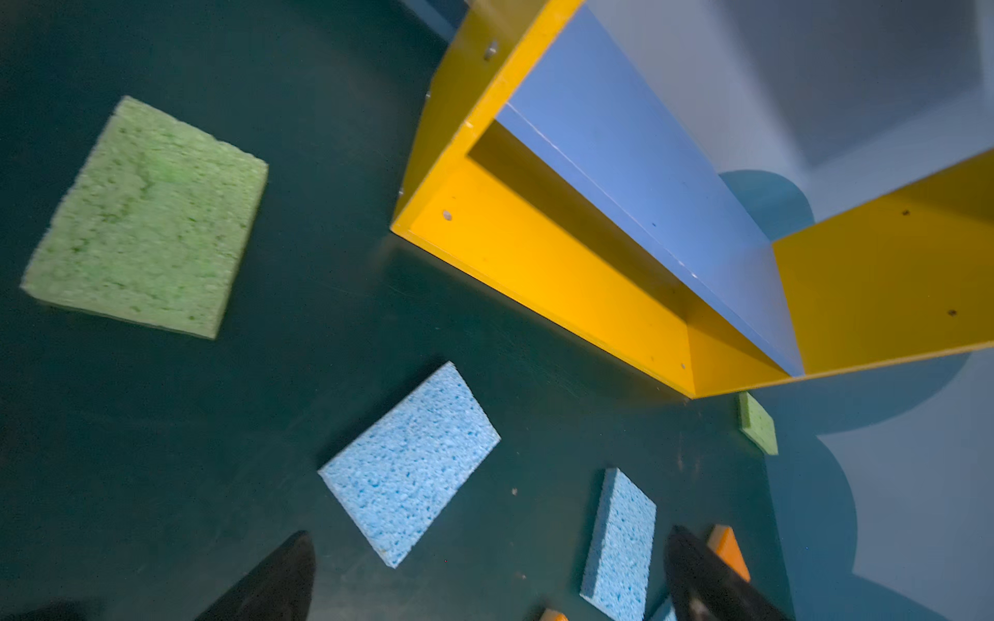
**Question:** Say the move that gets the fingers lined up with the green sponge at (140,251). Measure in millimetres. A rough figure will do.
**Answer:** 177 to the left, 47 up

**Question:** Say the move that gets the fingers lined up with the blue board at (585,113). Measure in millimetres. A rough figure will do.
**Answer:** 71 to the right, 112 up

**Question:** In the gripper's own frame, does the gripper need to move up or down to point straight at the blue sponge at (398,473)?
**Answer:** down

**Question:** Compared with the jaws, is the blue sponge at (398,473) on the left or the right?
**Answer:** left

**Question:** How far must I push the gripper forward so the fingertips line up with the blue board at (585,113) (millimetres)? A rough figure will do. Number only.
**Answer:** 225

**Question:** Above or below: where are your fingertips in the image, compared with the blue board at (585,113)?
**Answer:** below

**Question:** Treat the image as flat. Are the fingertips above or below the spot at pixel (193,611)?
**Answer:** above

